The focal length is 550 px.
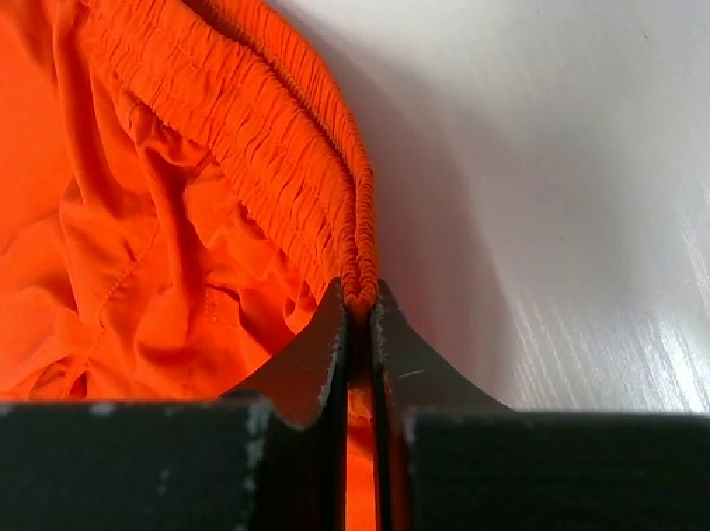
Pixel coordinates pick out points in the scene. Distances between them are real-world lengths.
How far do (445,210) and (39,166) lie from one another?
0.198 meters

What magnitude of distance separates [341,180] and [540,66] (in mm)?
73

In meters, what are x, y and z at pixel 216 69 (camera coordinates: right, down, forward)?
(-0.052, -0.073, 0.202)

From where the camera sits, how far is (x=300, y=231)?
189 millimetres

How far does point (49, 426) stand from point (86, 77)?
0.244 meters

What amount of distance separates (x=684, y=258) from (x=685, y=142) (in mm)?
34

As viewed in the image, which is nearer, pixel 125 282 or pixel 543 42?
pixel 543 42

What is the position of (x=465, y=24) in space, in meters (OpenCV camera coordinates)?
(0.037, -0.082, 0.185)

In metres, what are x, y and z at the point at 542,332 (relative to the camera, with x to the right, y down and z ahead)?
(0.065, 0.023, 0.188)

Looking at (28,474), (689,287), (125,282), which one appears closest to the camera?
(28,474)

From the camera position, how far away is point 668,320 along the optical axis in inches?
6.48

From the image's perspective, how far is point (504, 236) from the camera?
0.190 meters

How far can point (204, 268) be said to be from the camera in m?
0.226

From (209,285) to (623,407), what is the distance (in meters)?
0.161

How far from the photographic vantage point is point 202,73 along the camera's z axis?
20.5 centimetres

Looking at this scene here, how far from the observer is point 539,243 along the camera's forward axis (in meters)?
0.183

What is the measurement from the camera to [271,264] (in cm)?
20.5

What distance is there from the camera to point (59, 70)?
0.783 feet

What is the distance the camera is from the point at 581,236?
6.88 inches

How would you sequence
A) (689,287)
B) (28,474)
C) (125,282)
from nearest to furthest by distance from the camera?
(28,474), (689,287), (125,282)

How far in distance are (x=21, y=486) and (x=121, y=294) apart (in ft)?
0.747

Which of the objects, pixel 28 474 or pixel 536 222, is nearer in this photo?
pixel 28 474
